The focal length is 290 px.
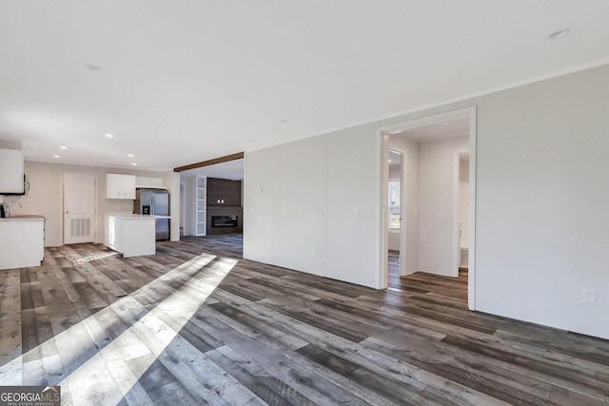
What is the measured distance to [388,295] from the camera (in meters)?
4.04

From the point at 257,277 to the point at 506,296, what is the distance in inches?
139

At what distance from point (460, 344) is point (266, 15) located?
10.1 feet

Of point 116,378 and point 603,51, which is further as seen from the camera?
point 603,51

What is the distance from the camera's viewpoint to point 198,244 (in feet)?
29.8

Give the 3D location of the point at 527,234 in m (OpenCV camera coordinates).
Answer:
(2.34, 0.33, 3.06)

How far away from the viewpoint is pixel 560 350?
2.46m

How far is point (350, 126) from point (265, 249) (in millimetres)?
3154

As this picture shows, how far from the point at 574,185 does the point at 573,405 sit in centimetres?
198

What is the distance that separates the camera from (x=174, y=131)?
5.16 m

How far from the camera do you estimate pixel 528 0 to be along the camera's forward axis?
187cm

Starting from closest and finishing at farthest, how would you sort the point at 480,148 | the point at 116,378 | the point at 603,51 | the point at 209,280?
the point at 116,378 → the point at 603,51 → the point at 480,148 → the point at 209,280

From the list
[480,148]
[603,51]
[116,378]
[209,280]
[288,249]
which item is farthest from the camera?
[288,249]

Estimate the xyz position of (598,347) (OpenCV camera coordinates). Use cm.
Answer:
(253, 124, 251)

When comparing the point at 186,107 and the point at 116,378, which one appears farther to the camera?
the point at 186,107

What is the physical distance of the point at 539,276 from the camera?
298 cm

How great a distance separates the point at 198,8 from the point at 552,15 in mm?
2408

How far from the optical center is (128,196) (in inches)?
370

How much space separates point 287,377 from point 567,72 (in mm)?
3720

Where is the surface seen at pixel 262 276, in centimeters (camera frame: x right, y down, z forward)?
(-74, 127, 508)

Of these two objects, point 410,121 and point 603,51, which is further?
point 410,121

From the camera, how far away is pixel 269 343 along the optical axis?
8.48 feet

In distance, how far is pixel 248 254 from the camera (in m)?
6.65
